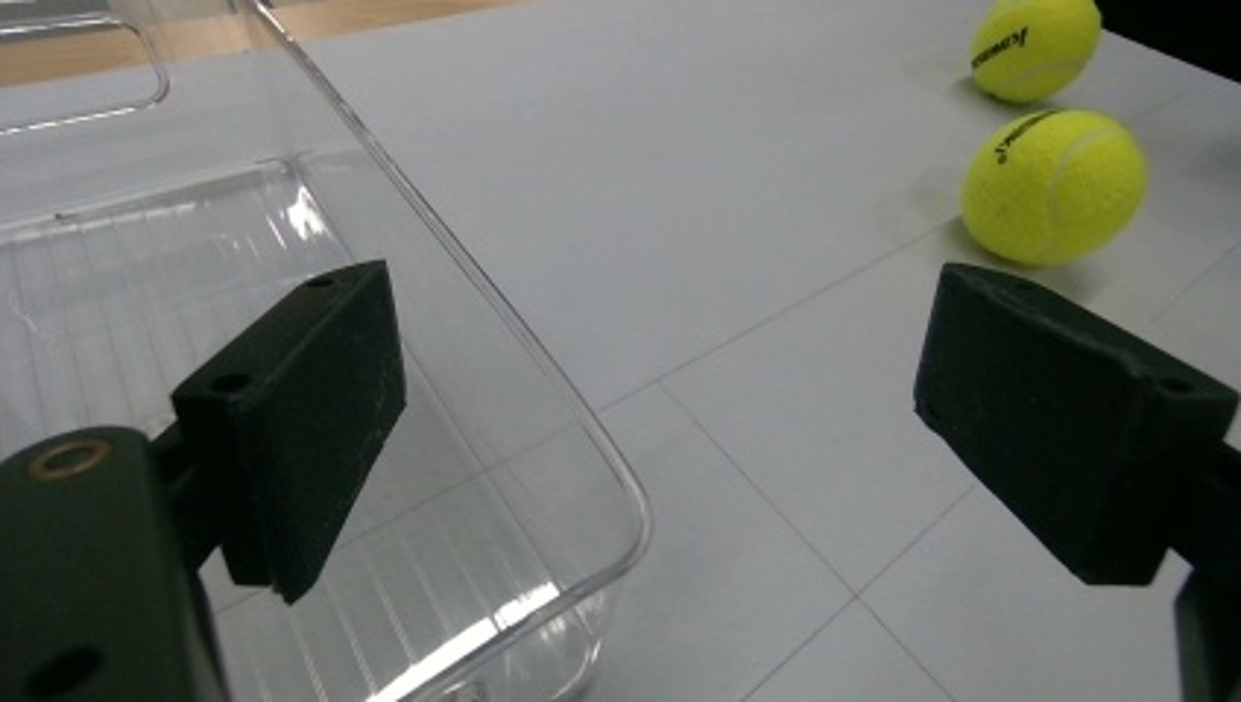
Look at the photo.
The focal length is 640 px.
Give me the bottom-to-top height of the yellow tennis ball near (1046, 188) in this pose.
0.062 m
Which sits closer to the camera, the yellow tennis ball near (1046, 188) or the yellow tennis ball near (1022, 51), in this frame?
the yellow tennis ball near (1046, 188)
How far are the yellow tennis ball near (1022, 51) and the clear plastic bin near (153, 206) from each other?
0.454 m
